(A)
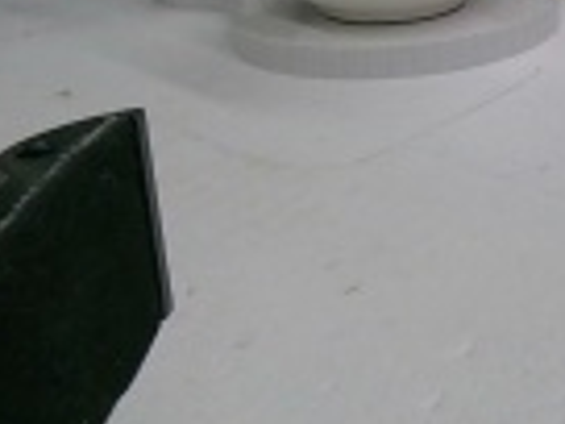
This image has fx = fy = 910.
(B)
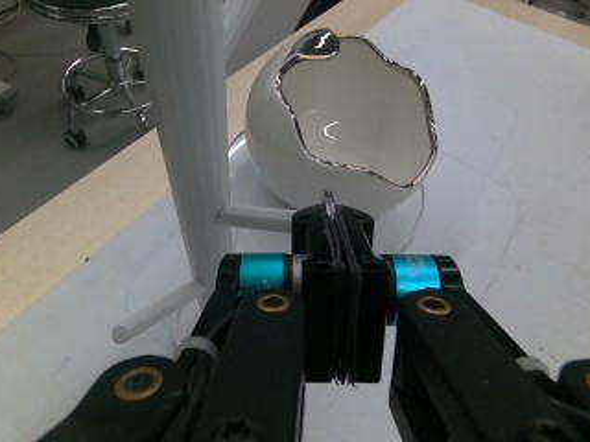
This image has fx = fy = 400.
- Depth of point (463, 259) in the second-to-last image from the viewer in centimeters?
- 25.0 cm
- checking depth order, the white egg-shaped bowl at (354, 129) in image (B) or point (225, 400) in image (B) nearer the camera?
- Point (225, 400) in image (B)
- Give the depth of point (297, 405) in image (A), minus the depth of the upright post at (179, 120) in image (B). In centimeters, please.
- 10.4 cm
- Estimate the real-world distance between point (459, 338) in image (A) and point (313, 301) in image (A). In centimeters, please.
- 4.3 cm
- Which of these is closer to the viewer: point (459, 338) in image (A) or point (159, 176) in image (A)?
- Point (459, 338) in image (A)
